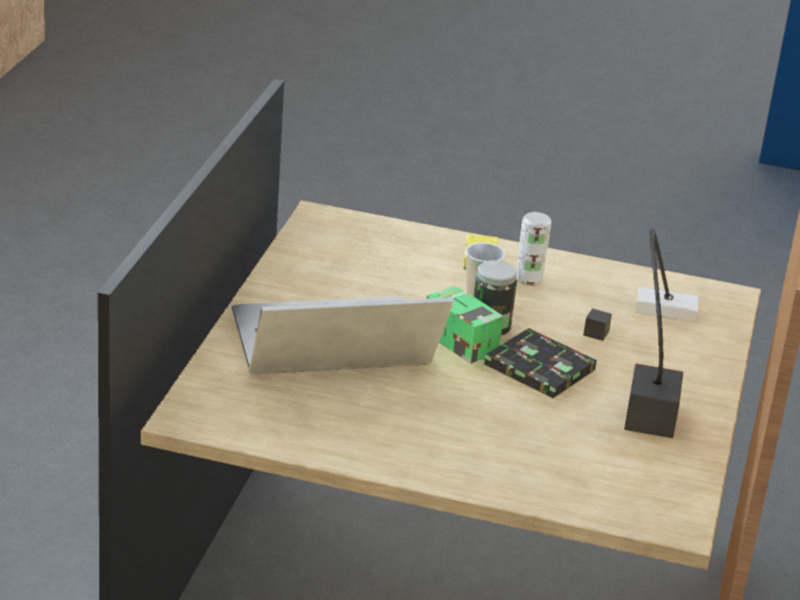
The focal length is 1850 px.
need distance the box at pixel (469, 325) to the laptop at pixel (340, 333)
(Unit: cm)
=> 25 cm
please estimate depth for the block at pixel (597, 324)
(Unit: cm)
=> 335 cm
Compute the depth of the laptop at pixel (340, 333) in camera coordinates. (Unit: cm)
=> 310 cm
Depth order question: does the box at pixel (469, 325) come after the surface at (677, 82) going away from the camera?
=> no
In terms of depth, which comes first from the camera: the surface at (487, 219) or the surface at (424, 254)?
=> the surface at (424, 254)
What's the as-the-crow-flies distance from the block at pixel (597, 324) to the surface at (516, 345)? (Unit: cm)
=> 17 cm
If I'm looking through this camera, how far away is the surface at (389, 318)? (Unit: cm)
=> 309 cm
